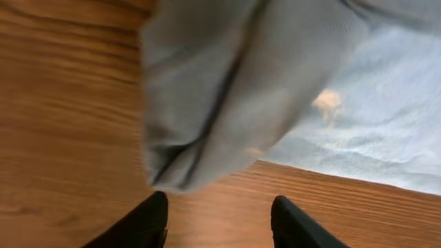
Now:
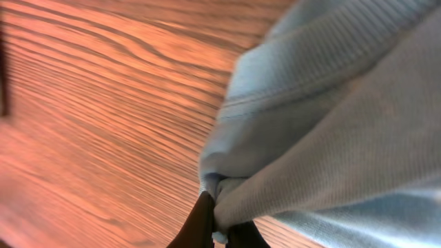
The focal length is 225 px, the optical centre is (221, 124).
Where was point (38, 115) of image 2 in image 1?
out of view
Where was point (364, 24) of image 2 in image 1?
out of view
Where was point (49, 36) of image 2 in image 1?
out of view
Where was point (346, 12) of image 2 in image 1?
out of view
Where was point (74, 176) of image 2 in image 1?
out of view
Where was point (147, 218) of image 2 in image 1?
[64, 195]
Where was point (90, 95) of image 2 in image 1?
out of view
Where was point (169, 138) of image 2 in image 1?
[62, 108]
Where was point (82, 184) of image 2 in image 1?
out of view
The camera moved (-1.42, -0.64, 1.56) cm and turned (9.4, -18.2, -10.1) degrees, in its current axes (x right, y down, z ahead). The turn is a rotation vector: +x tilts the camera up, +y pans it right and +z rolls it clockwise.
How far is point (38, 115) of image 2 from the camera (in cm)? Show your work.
Same point in image 1: out of view, so can't triangulate
Depth: about 17.2 cm
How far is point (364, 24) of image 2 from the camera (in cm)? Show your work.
Same point in image 1: out of view, so can't triangulate
Depth: about 6.7 cm
